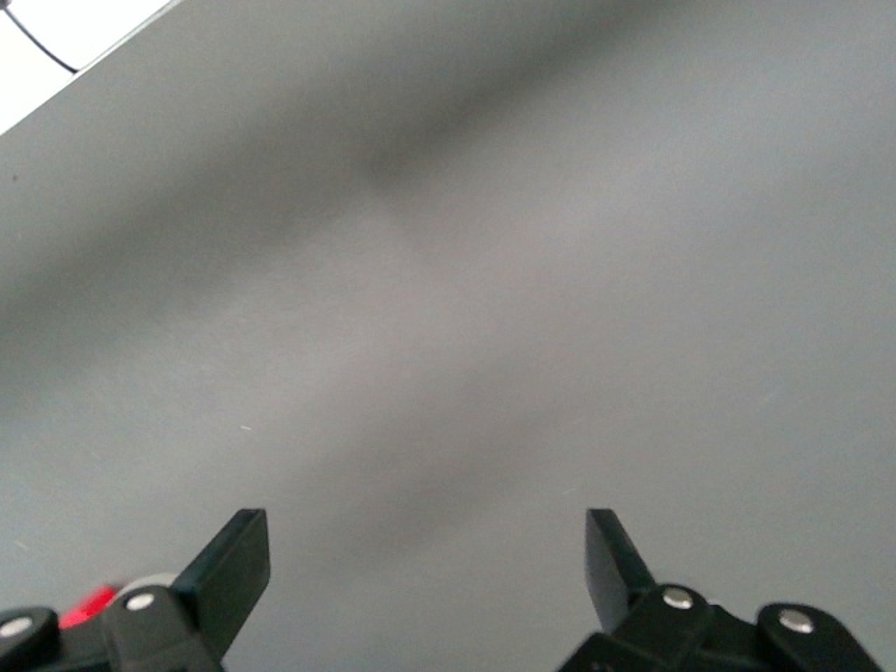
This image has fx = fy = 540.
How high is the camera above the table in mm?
approx. 444 millimeters

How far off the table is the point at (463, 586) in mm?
approx. 0 millimeters

